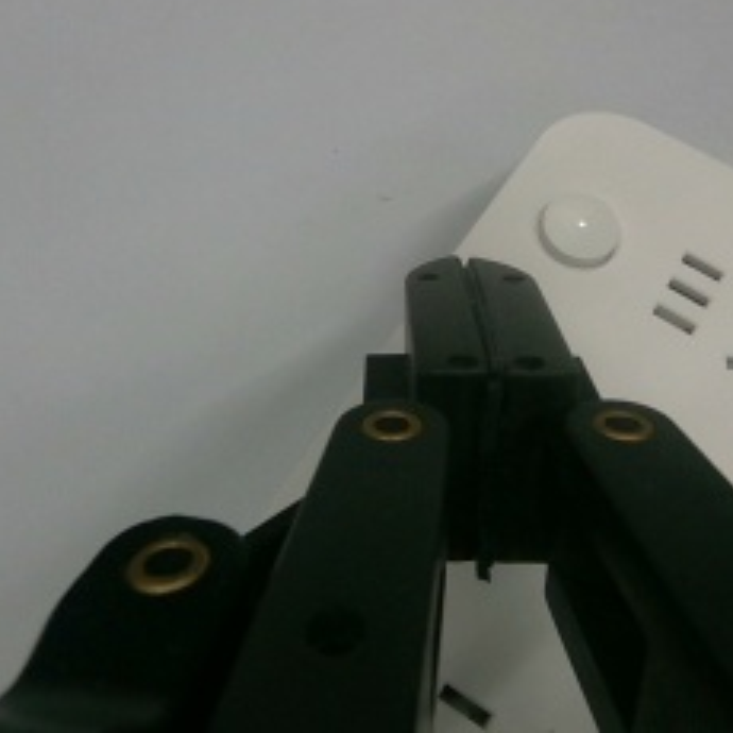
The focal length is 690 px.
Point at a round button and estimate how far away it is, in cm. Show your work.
Location: (581, 227)
Opposite edges: (540, 231), (619, 231)
Span in pixels = 619 - 540 = 79 px
Physical span ≈ 1.5 cm
Distance = focal length * physical span / span in pixels = 690 * 1.5 / 79 = 13.1 cm
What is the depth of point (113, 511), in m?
0.133
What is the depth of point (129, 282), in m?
0.153
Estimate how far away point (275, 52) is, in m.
0.184
